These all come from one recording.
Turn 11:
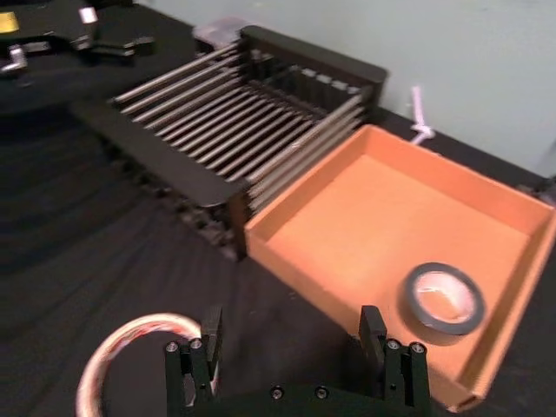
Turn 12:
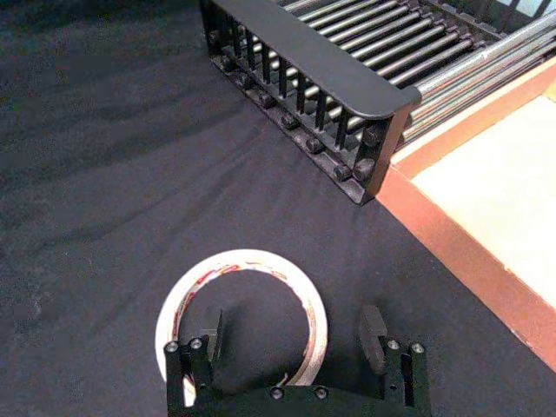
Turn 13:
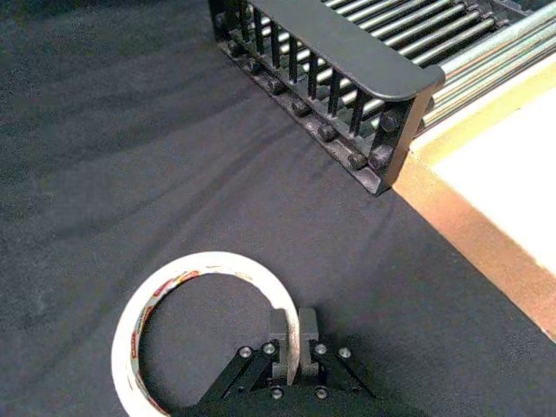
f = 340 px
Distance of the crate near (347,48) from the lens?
0.167 metres.

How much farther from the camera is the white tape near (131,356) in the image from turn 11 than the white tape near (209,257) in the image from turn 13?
0.059 metres.

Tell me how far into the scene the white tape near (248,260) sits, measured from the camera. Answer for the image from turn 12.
0.209 metres.

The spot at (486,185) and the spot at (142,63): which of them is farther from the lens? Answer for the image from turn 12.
The spot at (142,63).

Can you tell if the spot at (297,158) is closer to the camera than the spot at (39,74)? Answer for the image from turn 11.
Yep.

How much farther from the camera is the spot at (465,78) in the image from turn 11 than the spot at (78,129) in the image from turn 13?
0.121 metres.

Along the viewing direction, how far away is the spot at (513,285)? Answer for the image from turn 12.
0.174 metres.

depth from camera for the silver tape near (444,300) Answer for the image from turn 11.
0.284 metres.

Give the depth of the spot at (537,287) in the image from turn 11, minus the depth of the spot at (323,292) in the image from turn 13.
0.099 metres.

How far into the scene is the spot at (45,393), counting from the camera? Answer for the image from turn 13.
0.173 metres.

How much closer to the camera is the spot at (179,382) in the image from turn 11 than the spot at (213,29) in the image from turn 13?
0.197 metres.

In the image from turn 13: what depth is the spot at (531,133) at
0.244 metres.

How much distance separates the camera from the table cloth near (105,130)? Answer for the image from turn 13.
0.271 metres.

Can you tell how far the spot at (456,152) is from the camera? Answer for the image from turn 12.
0.261 metres.

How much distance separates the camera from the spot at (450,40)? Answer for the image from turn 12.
0.327 metres.

